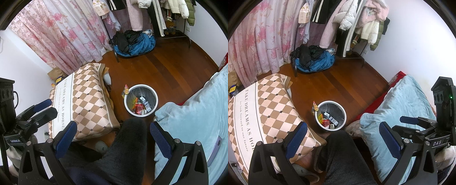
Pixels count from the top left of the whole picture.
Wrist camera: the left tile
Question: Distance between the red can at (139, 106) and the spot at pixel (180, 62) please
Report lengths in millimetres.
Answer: Approx. 905 mm.

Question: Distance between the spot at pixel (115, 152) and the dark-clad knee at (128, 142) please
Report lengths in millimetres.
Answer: Approx. 76 mm.

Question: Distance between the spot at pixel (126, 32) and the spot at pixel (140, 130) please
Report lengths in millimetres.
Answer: Approx. 1231 mm.

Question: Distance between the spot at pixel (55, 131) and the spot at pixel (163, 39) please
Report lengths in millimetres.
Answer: Approx. 1957 mm.

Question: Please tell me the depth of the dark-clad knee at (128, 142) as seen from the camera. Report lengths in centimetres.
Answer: Approx. 35.0 cm.

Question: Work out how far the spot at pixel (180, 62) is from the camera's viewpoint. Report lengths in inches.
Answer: Approx. 34.8 in.

